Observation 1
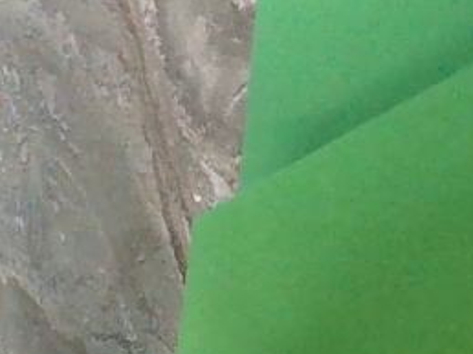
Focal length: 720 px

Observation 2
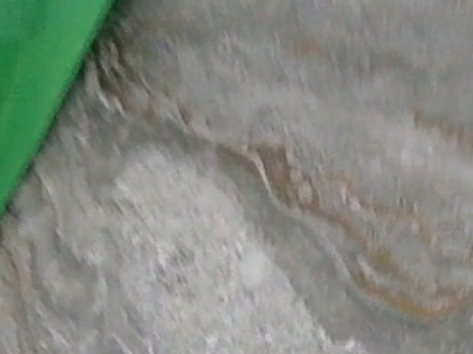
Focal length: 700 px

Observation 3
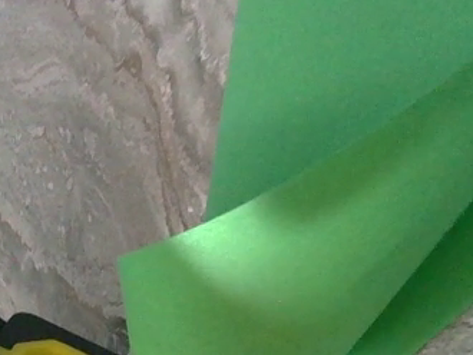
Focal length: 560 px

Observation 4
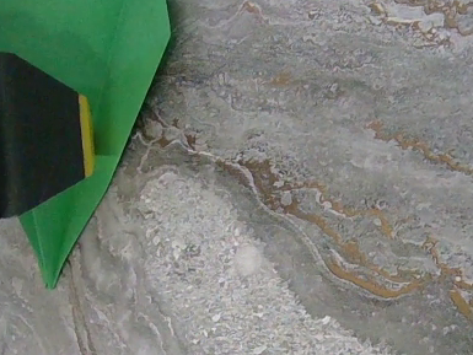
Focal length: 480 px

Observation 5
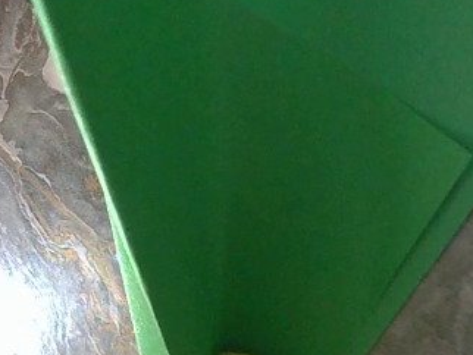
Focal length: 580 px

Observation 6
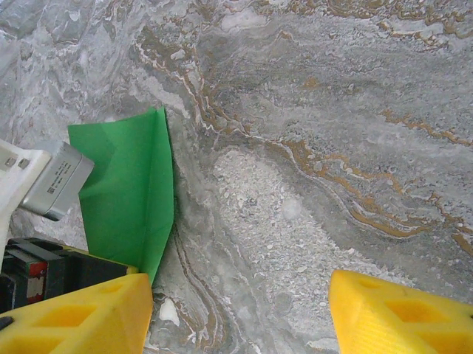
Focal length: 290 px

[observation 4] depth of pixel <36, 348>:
9.5 inches.
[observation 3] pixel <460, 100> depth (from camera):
3.3 inches.
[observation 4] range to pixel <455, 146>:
6.1 inches.
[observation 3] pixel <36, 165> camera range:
8.5 inches.
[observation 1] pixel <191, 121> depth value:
4.7 inches.
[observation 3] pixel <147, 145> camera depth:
6.4 inches.
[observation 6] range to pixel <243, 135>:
7.6 inches.
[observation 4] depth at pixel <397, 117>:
6.6 inches.
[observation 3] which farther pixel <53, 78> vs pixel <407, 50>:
Pixel <53, 78>.
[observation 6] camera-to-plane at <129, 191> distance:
9.1 inches.
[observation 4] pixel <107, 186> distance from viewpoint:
9.3 inches.
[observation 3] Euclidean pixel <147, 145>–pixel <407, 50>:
3.3 inches.
